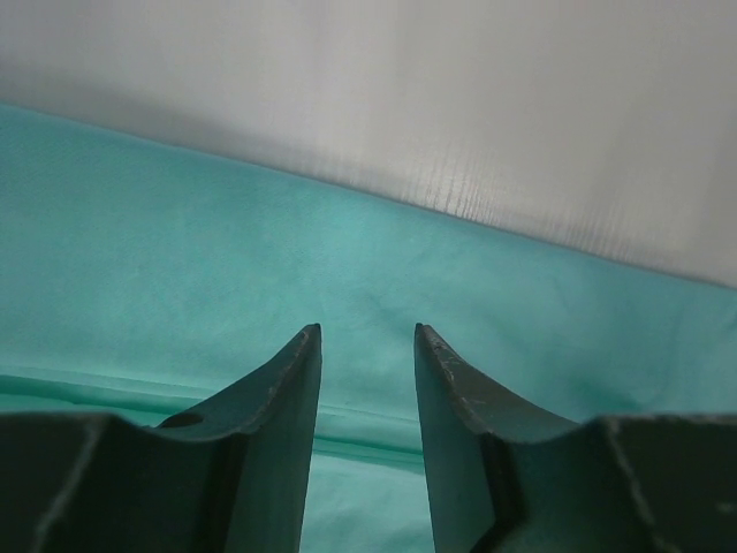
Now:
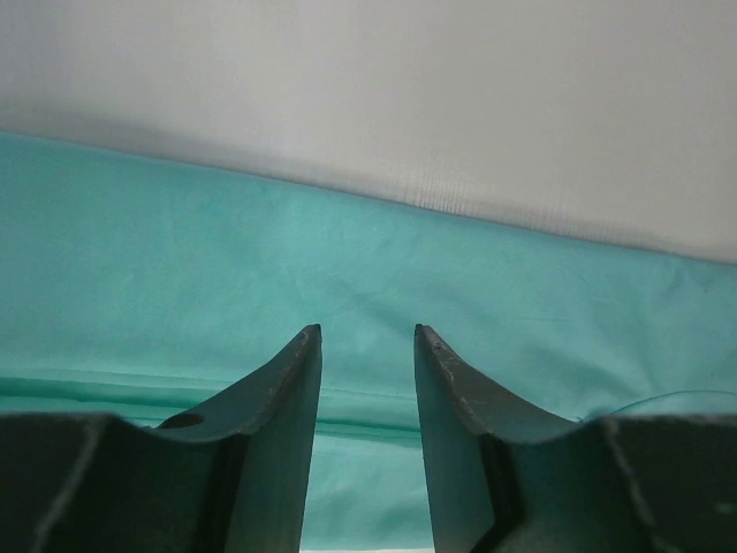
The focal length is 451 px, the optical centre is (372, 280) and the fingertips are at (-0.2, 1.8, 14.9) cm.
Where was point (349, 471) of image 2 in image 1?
[356, 491]
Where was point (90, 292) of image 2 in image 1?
[90, 288]
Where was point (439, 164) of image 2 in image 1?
[488, 171]
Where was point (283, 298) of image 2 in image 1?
[303, 309]
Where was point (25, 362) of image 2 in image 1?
[18, 360]
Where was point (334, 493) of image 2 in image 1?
[339, 513]
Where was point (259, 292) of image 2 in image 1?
[276, 300]
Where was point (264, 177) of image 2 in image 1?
[291, 174]
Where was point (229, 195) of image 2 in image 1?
[251, 191]
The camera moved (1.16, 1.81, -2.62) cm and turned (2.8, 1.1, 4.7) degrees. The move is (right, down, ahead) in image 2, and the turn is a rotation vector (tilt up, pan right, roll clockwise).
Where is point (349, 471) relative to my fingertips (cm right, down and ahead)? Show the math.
Same point in image 1: (356, 491)
Lens distortion: small
Without the rotation = (356, 491) rotated by (-2.8, -1.1, -4.7) degrees = (366, 520)
Disparity in y = 520 − 471 = 49 px
Pixels from centre = 520 − 280 = 240 px
Depth = (focal length × move down − pixels from centre × move ahead) / disparity = (451 × 1.81 − 240 × (-2.62)) / 49 = (816.31 − (-628.8)) / 49 = 1445.11 / 49 = 29.5 cm
Right of the camera = (x − centre x) × depth / focal length = (349 − 372) × 29.5 / 451 = -1.5 cm
Down from the camera = (y − centre y) × depth / focal length = (471 − 280) × 29.5 / 451 = 12.5 cm
Offset = (right, down, depth) − fingertips = (-1.5, 12.5, 29.5) − (-0.2, 1.8, 14.9) = (-1.3, 10.7, 14.6) cm
Between the fingers? no
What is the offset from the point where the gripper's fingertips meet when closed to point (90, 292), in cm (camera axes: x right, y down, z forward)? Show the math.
Same point in image 1: (90, 288)
Lens distortion: small
Without the rotation = (90, 288) rotated by (-2.8, -1.1, -4.7) degrees = (79, 334)
Disparity in y = 334 − 292 = 42 px
Pixels from centre = 334 − 280 = 54 px
Depth = (focal length × move down − pixels from centre × move ahead) / disparity = (451 × 1.81 − 54 × (-2.62)) / 42 = (816.31 − (-141.48)) / 42 = 957.79 / 42 = 22.8 cm
Right of the camera = (x − centre x) × depth / focal length = (90 − 372) × 22.8 / 451 = -14.3 cm
Down from the camera = (y − centre y) × depth / focal length = (292 − 280) × 22.8 / 451 = 0.6 cm
Offset = (right, down, depth) − fingertips = (-14.3, 0.6, 22.8) − (-0.2, 1.8, 14.9) = (-14.1, -1.2, 7.9) cm
Between the fingers? no
